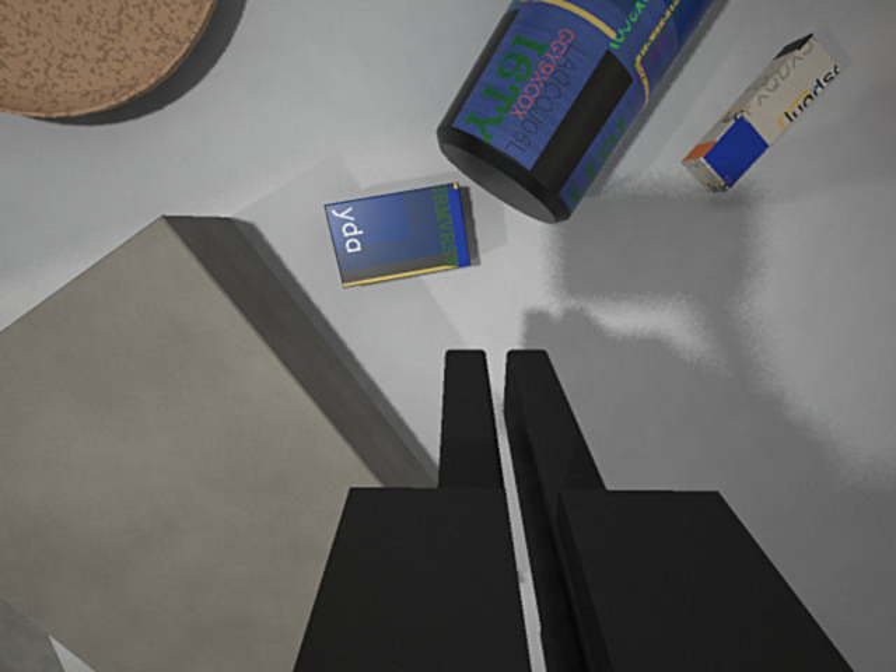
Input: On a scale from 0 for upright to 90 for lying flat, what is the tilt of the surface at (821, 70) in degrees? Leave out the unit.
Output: 90
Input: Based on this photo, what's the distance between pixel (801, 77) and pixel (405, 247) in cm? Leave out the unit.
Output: 19.7
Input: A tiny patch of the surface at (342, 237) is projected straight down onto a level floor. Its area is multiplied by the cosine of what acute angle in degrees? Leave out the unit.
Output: 0
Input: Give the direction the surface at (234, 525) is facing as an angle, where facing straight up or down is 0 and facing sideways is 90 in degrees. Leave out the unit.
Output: 0
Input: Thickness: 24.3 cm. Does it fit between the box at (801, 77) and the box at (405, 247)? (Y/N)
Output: N
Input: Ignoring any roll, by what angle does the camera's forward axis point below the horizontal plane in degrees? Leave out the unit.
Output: 74
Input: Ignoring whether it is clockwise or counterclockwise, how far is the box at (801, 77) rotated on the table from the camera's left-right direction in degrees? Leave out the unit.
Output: 50
